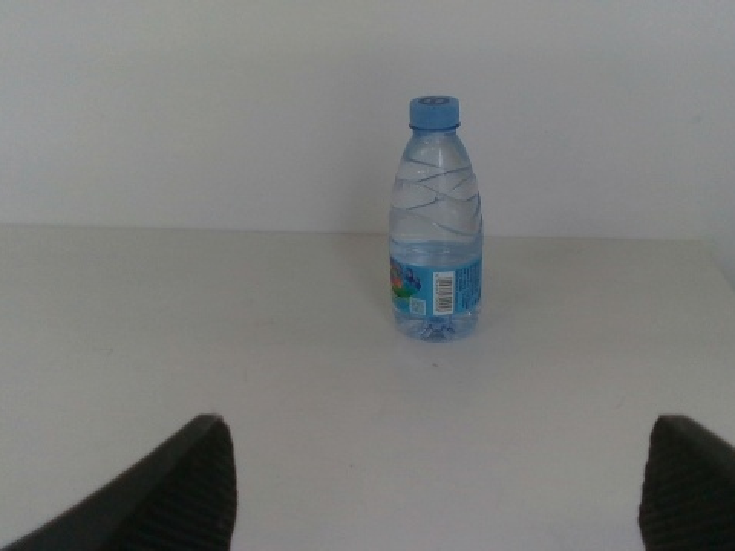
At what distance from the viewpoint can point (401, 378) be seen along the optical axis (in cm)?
45.9

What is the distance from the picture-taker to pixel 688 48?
1.822 ft

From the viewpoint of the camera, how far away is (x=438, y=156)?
0.442 meters

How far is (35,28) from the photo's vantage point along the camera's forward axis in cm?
62.4

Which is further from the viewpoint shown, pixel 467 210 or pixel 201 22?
pixel 201 22

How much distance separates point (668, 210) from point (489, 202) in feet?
0.534

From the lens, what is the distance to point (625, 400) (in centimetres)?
42.9

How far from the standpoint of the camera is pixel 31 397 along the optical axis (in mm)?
453

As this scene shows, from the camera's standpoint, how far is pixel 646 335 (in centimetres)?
49.4

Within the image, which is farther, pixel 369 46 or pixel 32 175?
pixel 32 175

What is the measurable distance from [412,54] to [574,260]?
0.229 meters

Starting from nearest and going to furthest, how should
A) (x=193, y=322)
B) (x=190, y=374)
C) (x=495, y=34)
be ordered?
(x=190, y=374), (x=193, y=322), (x=495, y=34)

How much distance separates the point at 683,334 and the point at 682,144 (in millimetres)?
190

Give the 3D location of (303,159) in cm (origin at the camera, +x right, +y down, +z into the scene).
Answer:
(-5.9, -10.7, 64.7)

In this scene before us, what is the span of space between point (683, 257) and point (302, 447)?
395mm

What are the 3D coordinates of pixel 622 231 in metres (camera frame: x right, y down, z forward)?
(0.239, -0.041, 0.638)

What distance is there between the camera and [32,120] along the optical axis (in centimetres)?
66.5

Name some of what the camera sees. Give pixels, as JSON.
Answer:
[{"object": "water bottle", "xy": [437, 222]}]
